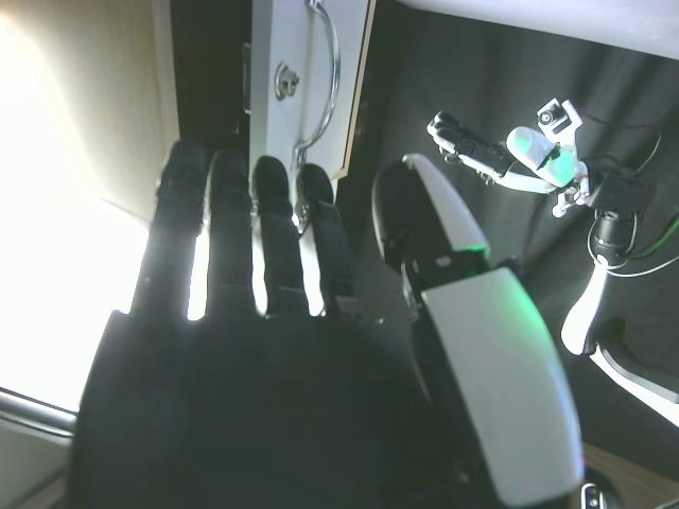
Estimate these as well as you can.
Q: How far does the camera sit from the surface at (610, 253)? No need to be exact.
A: about 54 cm
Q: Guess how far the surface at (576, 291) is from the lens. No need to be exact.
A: about 99 cm
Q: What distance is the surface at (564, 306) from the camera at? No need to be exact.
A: about 103 cm
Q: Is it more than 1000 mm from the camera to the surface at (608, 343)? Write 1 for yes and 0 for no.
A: 0
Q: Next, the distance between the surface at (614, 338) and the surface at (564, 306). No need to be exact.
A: about 48 cm
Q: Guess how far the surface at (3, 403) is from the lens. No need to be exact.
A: about 31 cm
